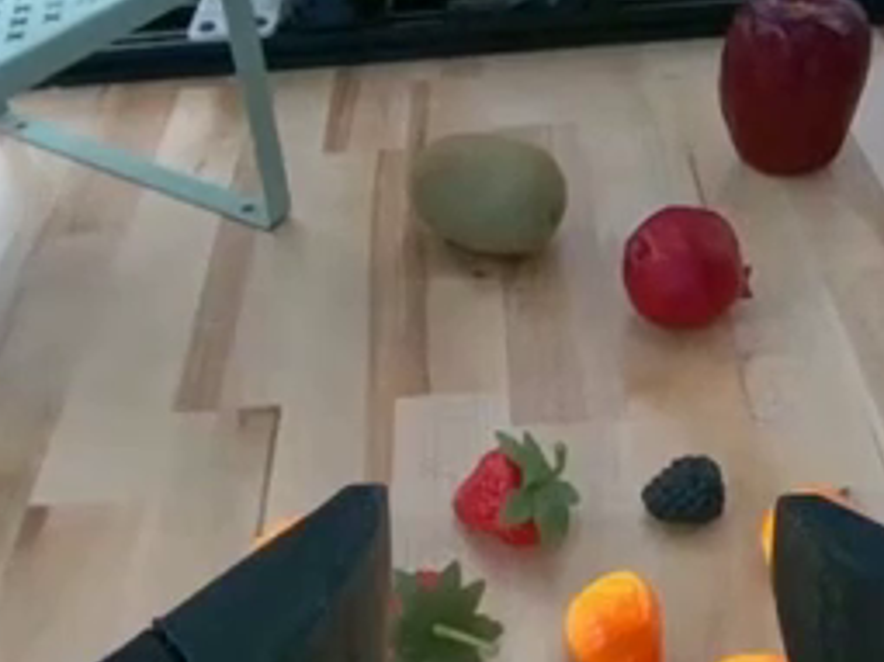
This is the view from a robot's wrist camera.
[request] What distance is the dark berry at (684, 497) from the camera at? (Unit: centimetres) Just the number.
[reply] 36.5
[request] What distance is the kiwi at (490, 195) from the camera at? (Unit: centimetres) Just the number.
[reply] 47.0
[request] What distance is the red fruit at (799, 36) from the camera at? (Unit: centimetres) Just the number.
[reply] 48.2
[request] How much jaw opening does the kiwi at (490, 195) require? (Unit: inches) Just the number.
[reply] 2.6
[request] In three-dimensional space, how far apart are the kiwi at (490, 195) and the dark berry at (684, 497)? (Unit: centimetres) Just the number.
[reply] 16.5
